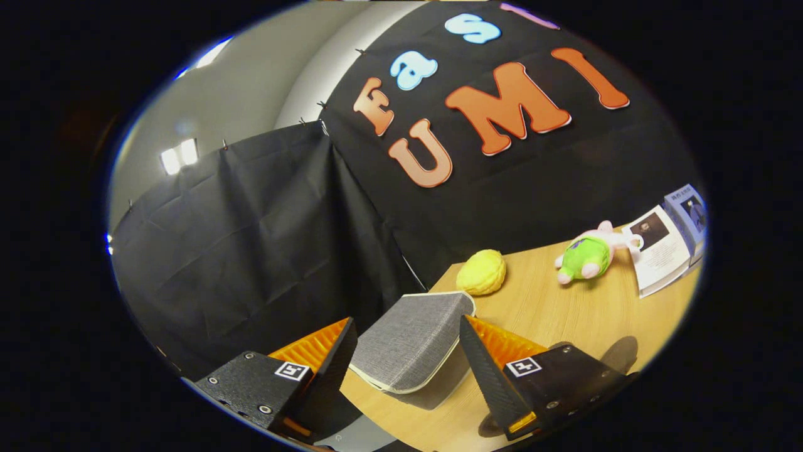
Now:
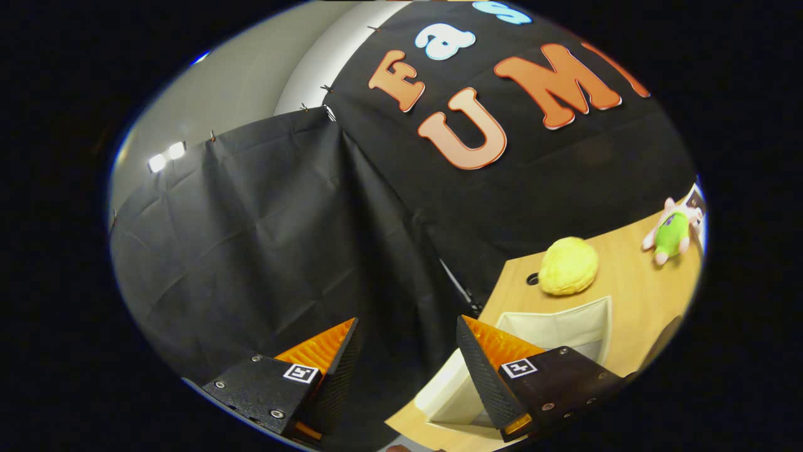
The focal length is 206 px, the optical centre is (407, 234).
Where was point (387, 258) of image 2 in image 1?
[358, 254]
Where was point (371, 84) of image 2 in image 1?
[355, 107]
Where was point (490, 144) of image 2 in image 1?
[440, 167]
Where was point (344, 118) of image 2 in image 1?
[335, 133]
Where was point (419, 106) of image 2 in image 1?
[389, 132]
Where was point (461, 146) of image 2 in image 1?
[419, 168]
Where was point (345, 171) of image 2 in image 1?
[332, 182]
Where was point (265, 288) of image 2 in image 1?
[263, 270]
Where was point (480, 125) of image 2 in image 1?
[433, 152]
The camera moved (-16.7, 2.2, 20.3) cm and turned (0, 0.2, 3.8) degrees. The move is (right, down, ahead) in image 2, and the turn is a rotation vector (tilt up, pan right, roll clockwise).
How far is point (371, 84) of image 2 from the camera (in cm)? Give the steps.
Same point in image 1: (355, 107)
Lens distortion: too large to triangulate
Depth by eye ≈ 69.1 cm
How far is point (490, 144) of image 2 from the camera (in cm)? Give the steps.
Same point in image 1: (440, 167)
Lens distortion: too large to triangulate
Depth by eye ≈ 59.4 cm
